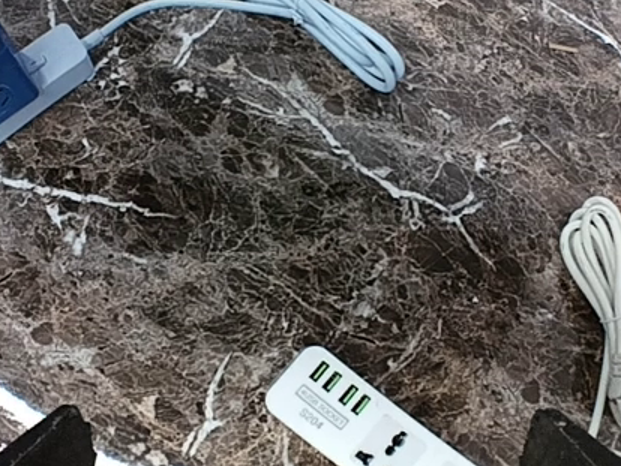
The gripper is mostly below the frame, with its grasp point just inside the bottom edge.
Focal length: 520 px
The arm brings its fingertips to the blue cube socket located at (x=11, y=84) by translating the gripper 19.5cm to the left, 1.9cm up and 22.9cm forward.
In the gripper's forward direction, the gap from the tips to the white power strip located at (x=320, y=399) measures 13.3cm.
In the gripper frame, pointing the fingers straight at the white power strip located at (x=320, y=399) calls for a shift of 0.6cm to the right and 14.2cm down.
